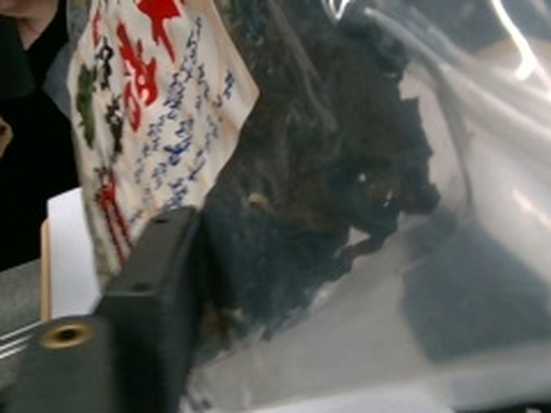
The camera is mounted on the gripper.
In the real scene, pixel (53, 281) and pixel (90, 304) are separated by 5.2 centimetres, point to point.
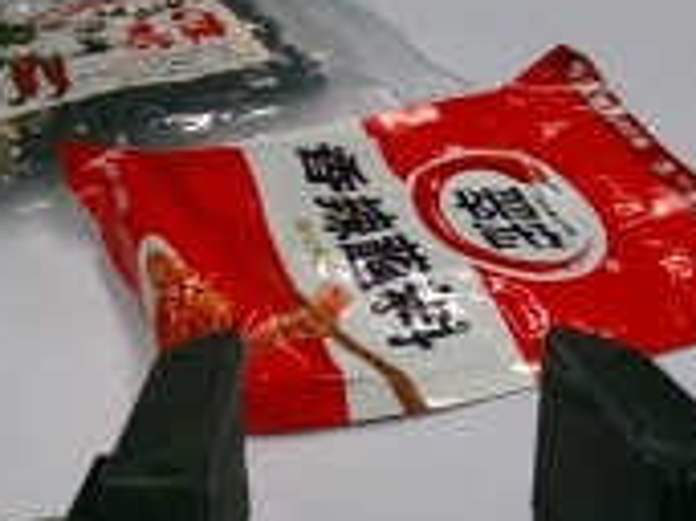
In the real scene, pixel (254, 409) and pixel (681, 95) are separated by 25.3 centimetres, point to point.
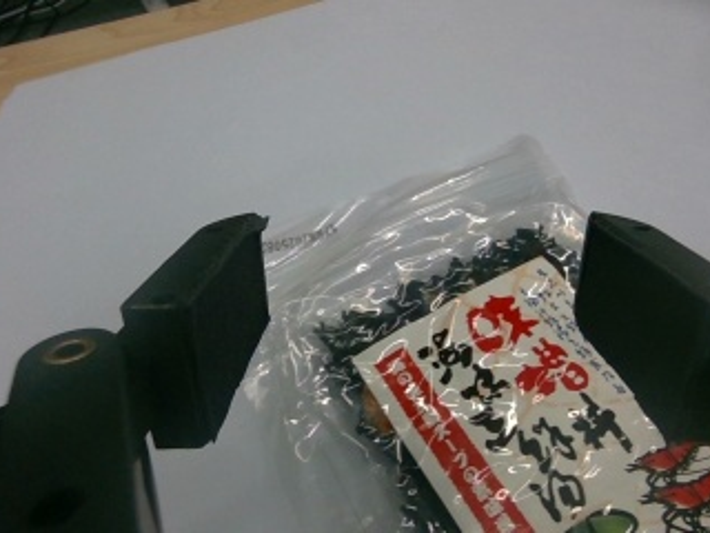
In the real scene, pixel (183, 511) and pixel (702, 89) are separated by 38.5 centimetres, point to point.
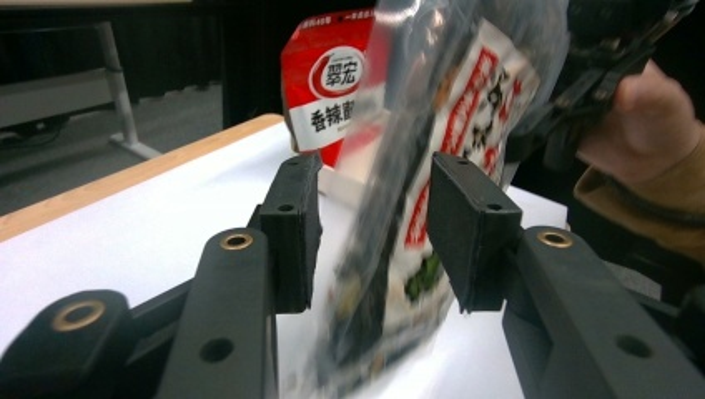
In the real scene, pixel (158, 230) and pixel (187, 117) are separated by 197.5 centimetres, point to point.
